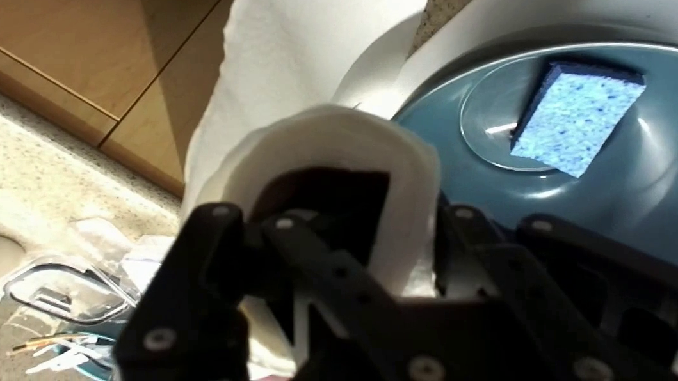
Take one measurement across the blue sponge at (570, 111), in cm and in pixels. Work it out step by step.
Real span ≈ 7.0 cm
Opposite edges: (537, 93), (610, 133)
Span in the image = √((610 - 537)² + (133 - 93)²) = 83 px
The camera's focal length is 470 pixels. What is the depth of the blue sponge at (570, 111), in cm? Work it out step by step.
Depth = focal length · real span / span in the image = 470 · 7.0 / 83 = 39.6 cm
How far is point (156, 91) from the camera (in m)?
0.820
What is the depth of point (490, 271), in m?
0.100
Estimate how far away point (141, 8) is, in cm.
90.8
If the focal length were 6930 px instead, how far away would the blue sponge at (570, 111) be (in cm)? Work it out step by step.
Depth = focal length · real span / span in the image = 6930 · 7.0 / 83 = 584.5 cm
